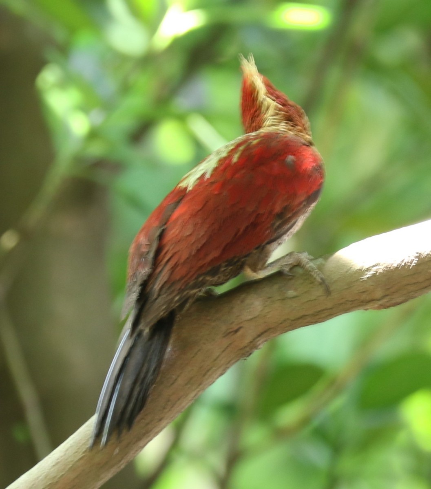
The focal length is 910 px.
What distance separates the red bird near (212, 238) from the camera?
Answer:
Roughly 17.5 inches
